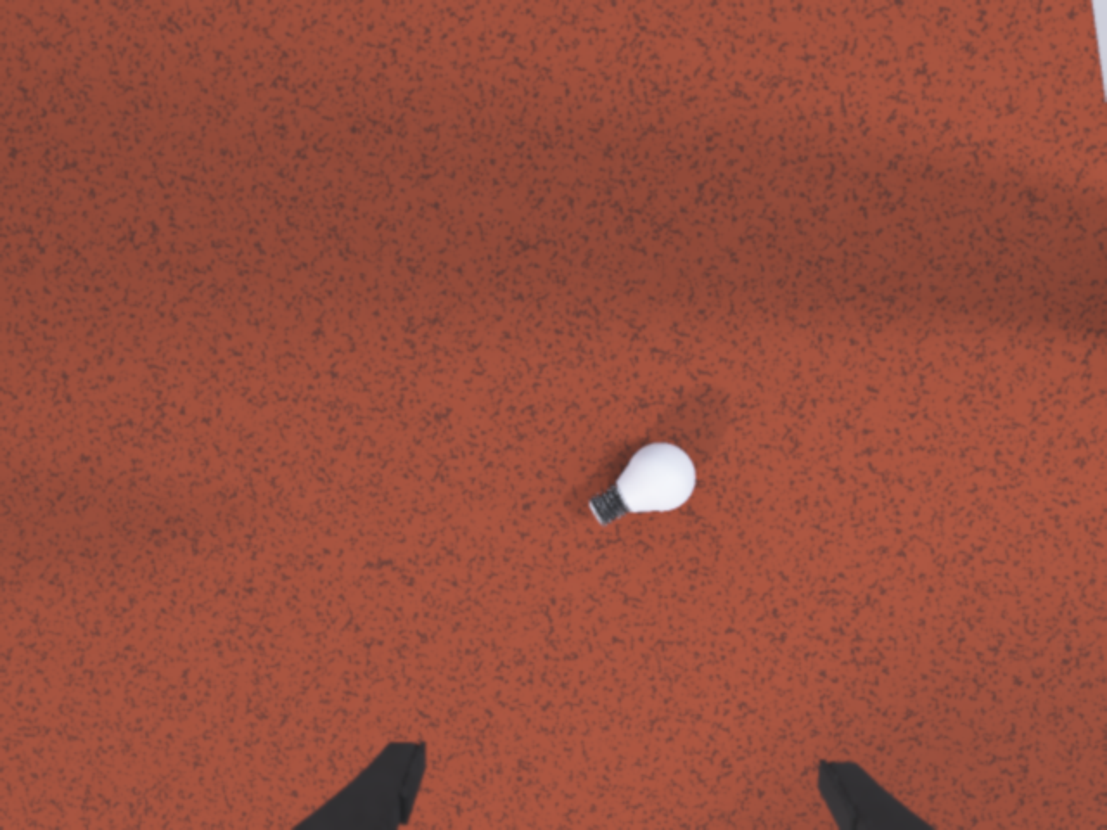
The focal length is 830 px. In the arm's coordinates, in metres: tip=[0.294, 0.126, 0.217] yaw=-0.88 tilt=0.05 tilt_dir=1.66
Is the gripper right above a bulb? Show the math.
Bulb: pixel (647, 485)
Where the gripper would land: (613, 507)
Gap right in the image ~ 0.013 m
Gap up in the image ~ 0.011 m
Image right, in the arm's axes = (cos(yaw), sin(yaw)) = (cos(-0.88), sin(-0.88)) = (0.637, -0.771)
Image up, in the arm's axes = (-sin(yaw), cos(yaw)) = (0.771, 0.637)
Move = gap right * image right + gap up * image up = 0.013 * (0.637, -0.771) + 0.011 * (0.771, 0.637) = (0.017, -0.003) m
Target = tip + move = (0.294, 0.126) + (0.017, -0.003) = (0.311, 0.123) m
Distance to move = sqrt(0.017**2 + (-0.003)**2) = 0.017 m
Lined up (within 0.02 m)? 0.017 < 0.02, so yes
